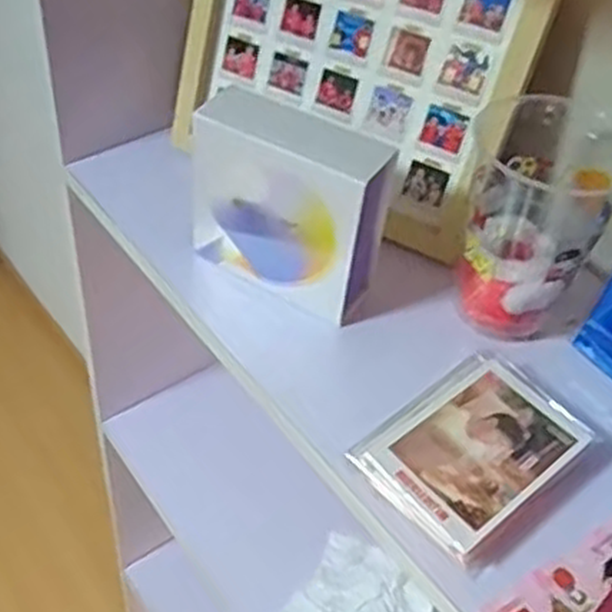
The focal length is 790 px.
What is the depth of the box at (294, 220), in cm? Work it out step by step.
Edges: (191, 160), (382, 233)
Physical size: about 12.1 cm
Size in the image = sqrt((382 - 191)^2 + (233 - 160)^2) = 204 px
Depth = focal length * physical size / size in the image = 790 * 12.1 / 204 = 46.9 cm
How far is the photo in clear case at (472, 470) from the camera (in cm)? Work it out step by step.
Edges: (399, 511), (538, 386)
Physical size: about 9.5 cm
Size in the image = sqrt((538 - 399)^2 + (511 - 386)^2) = 187 px
Depth = focal length * physical size / size in the image = 790 * 9.5 / 187 = 40.1 cm
